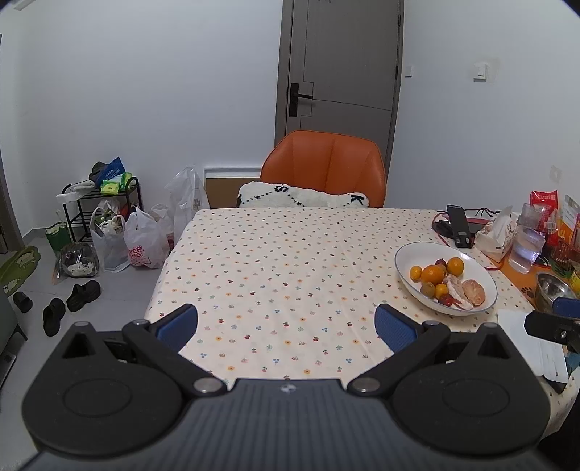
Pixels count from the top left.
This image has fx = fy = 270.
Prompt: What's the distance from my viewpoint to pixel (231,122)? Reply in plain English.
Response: The depth is 1.67 m.

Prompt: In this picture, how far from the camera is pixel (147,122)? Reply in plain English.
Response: Around 1.55 m.

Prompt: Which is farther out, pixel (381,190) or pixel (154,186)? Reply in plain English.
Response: Pixel (154,186) is farther.

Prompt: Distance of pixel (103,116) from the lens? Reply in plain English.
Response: Its depth is about 1.44 m.

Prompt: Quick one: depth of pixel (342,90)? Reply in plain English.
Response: About 1.64 m from the camera.

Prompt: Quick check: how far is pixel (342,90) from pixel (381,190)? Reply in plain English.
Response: It's about 1.14 m.

